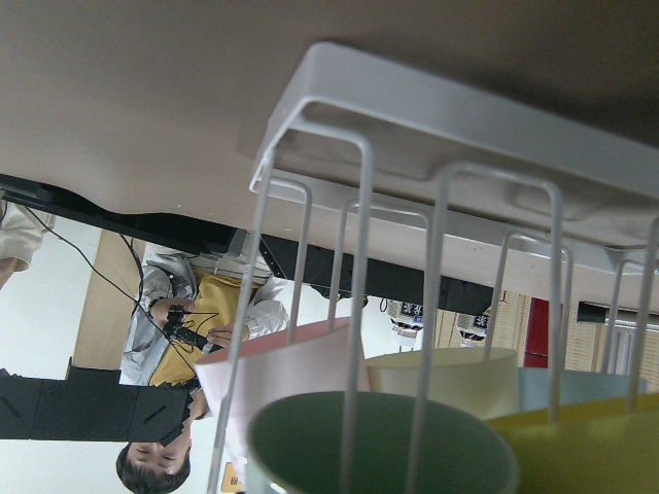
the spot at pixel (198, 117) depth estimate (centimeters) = 18
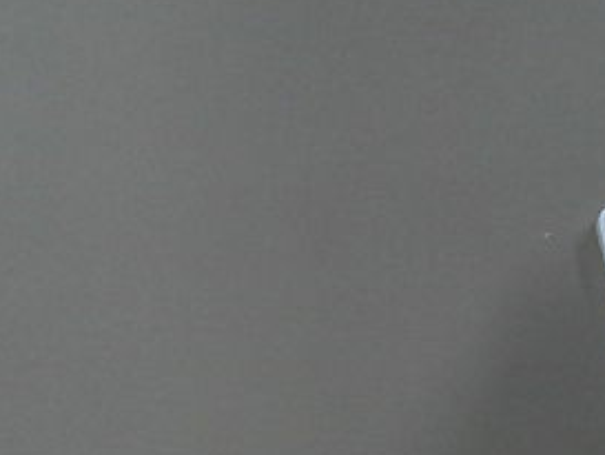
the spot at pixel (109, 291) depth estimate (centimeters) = 45
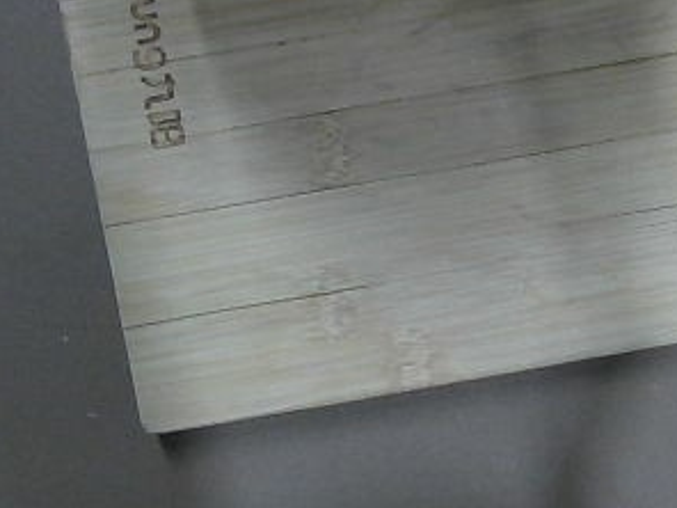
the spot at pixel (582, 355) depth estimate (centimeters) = 32
